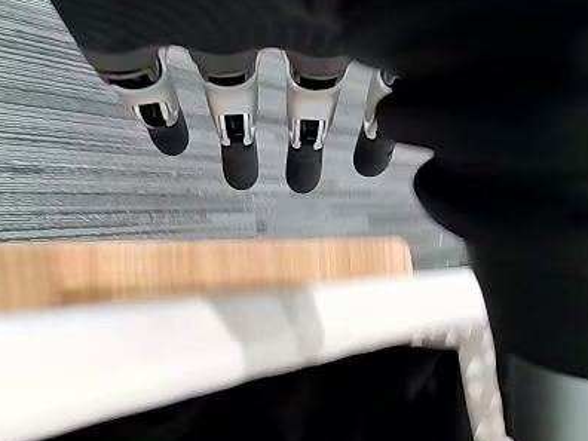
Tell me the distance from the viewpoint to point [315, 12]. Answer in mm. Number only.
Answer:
66
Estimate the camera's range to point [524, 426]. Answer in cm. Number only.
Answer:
6.6
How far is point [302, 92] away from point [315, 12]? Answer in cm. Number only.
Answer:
7.7
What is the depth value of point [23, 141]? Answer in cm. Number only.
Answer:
55.8
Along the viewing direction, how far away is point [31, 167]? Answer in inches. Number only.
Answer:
22.1
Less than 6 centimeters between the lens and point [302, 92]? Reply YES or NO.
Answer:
NO
